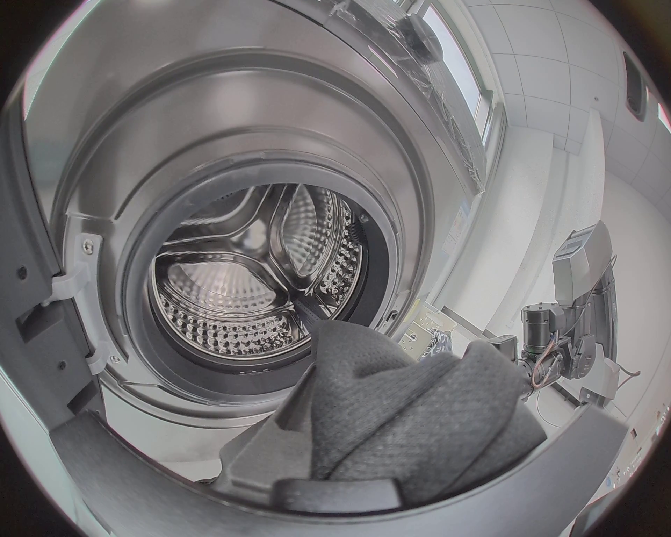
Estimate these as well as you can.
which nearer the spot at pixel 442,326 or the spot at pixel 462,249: spot at pixel 442,326
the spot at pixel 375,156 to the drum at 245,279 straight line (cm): 41.6
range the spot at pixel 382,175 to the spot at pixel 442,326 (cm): 92.3
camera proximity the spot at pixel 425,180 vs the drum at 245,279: spot at pixel 425,180
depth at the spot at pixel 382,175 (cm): 16.9
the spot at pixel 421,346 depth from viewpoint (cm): 59.4
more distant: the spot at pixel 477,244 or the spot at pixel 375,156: spot at pixel 477,244
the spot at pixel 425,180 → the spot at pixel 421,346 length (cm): 59.7
